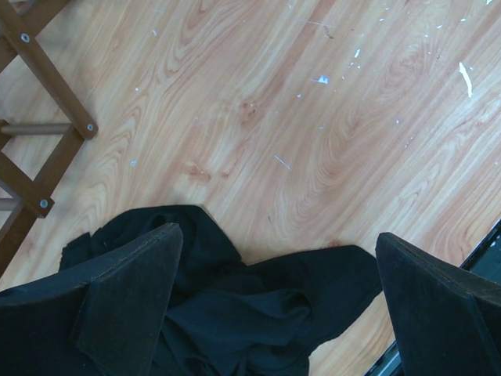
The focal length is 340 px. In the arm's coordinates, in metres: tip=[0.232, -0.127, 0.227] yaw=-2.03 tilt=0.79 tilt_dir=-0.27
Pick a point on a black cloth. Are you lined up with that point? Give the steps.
Black cloth: at (253, 315)
Where the gripper would land, going straight down: (318, 189)
Error right in the image ≈ -0.051 m
Error up in the image ≈ -0.112 m
Image right, in the arm's axes = (cos(yaw), sin(yaw)) = (cos(-2.03), sin(-2.03)) = (-0.443, -0.896)
Image up, in the arm's axes = (-sin(yaw), cos(yaw)) = (0.896, -0.443)
Move = error right * image right + error up * image up = -0.051 * (-0.443, -0.896) + (-0.112) * (0.896, -0.443) = (-0.078, 0.095) m
Goal = tip + move = (0.232, -0.127) + (-0.078, 0.095) = (0.154, -0.032) m
Distance to move = sqrt((-0.078)^2 + 0.095^2) = 0.123 m
Lined up (within 0.02 m)? 0.123 >= 0.02, so no
